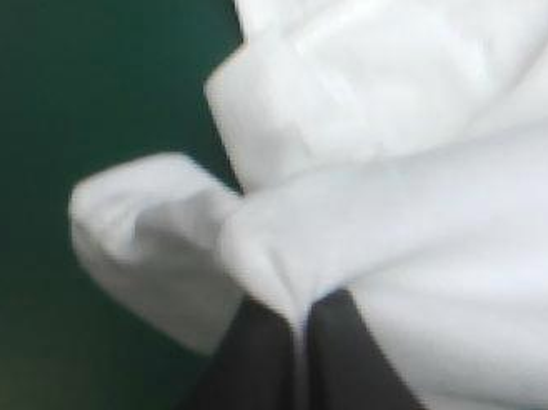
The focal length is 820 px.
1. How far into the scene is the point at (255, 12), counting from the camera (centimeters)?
26.8 centimeters.
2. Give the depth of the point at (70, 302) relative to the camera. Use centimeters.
Looks like 28.0 centimeters.
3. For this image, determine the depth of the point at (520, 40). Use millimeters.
Roughly 258 millimeters from the viewpoint.
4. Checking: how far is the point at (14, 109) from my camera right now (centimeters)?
Roughly 28.5 centimeters from the viewpoint.
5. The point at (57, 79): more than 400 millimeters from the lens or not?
Nope
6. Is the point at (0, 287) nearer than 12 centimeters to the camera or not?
Nope
